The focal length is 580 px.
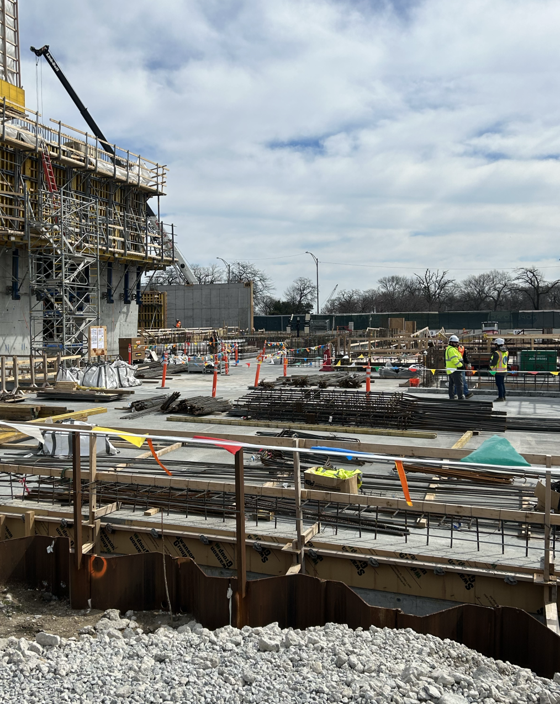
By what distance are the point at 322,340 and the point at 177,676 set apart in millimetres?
39962

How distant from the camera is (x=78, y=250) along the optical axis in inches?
1260

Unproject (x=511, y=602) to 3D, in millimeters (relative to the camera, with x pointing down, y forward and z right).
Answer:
(2484, 5789, 2292)

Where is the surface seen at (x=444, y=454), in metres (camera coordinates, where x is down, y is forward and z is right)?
(1.48, 8.46, 2.38)

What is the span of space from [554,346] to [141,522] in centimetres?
2223

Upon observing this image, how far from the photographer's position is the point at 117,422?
15.1m

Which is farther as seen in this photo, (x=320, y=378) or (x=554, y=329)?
(x=554, y=329)

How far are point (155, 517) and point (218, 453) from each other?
353cm

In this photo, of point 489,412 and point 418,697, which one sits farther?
point 489,412

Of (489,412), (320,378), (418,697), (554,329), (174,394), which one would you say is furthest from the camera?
(554,329)

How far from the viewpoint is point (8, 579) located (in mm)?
7309

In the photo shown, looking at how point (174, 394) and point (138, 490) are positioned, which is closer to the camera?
point (138, 490)

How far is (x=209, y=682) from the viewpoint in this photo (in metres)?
4.81

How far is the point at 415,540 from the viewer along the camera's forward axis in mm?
6766

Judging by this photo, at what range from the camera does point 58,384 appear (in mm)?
20156

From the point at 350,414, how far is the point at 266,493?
24.1ft

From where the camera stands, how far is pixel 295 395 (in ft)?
53.5

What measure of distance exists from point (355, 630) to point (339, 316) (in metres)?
66.5

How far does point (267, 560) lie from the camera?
6.66 metres

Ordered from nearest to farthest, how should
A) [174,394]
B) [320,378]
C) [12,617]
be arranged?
[12,617] → [174,394] → [320,378]

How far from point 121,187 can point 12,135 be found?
9382 mm

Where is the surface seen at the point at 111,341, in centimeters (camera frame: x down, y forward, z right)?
(-68, 3697, -1068)

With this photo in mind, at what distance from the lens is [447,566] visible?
598cm
